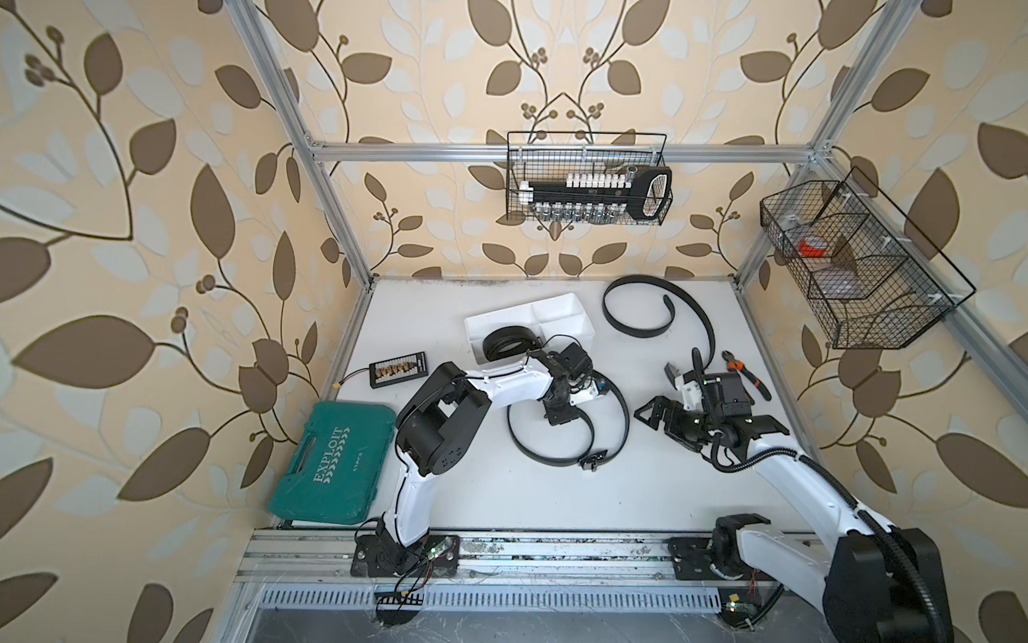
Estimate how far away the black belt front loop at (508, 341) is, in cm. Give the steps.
True span ≈ 13.8 cm
Edge pixels: (482, 350), (533, 332)
Span in pixels = sqrt((533 - 482)^2 + (350 - 332)^2) = 54 px
Focal length ≈ 390 px
Depth = focal length * true span / span in pixels = 390 * 13.8 / 54 = 99.7 cm
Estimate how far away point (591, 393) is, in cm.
86.2
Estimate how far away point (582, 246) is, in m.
1.17
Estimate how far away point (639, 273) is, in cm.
124.7
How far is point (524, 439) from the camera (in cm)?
90.1
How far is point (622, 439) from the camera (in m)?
0.90
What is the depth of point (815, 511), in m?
0.48
